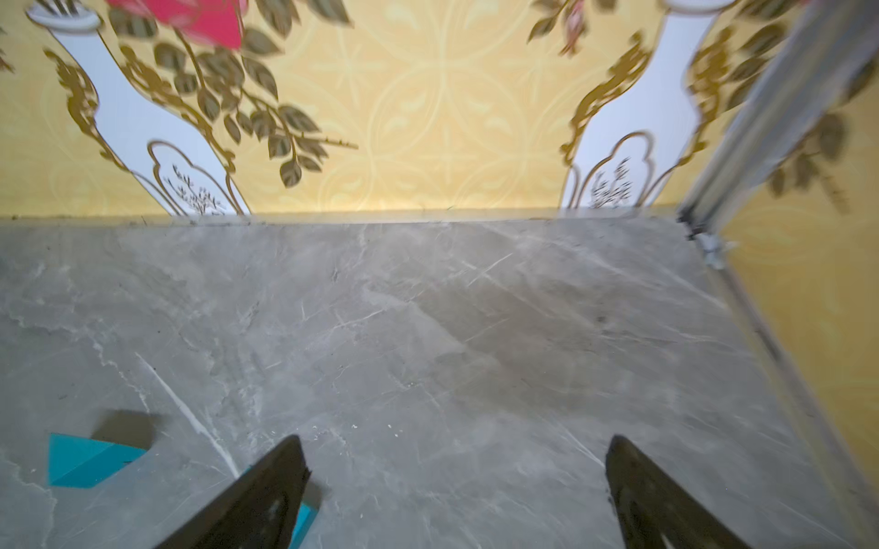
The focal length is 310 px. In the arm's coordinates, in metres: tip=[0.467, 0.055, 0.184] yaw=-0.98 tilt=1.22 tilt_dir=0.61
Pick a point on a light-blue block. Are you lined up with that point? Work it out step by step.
Light-blue block: pixel (84, 460)
Spot straight below the gripper: (452, 524)
Gap right in the image ≈ -0.265 m
Gap up in the image ≈ 0.030 m
Image right, in the arm's axes = (cos(yaw), sin(yaw)) = (cos(-0.98), sin(-0.98)) = (0.557, -0.830)
Image up, in the arm's axes = (-sin(yaw), cos(yaw)) = (0.830, 0.557)
Move = gap right * image right + gap up * image up = -0.265 * (0.557, -0.830) + 0.030 * (0.830, 0.557) = (-0.123, 0.237) m
Goal = tip + move = (0.467, 0.055) + (-0.123, 0.237) = (0.344, 0.292) m
Length of the move = sqrt((-0.123)^2 + 0.237^2) = 0.267 m
Lined up (within 0.02 m)? 0.267 >= 0.02, so no
